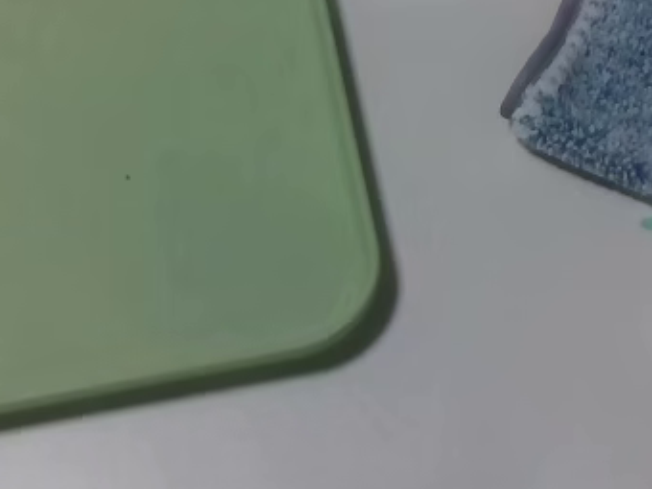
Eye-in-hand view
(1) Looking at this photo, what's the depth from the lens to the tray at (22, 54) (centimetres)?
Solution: 45.6 cm
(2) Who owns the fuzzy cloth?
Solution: The photo can't tell me who owns the cloth.
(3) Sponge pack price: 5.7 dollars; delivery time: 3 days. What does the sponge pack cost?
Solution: 5.7 dollars
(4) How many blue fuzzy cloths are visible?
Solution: There is one blue fuzzy cloth.
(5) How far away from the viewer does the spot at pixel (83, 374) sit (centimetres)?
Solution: 38.8 cm
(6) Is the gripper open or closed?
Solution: Can't tell; no gripper visible
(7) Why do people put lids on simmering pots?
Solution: A lid traps heat and steam, so food cooks faster and loses less water.
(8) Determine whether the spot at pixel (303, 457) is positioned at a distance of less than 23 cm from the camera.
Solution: Nope
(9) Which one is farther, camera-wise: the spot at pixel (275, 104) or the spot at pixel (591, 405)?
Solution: The spot at pixel (275, 104)
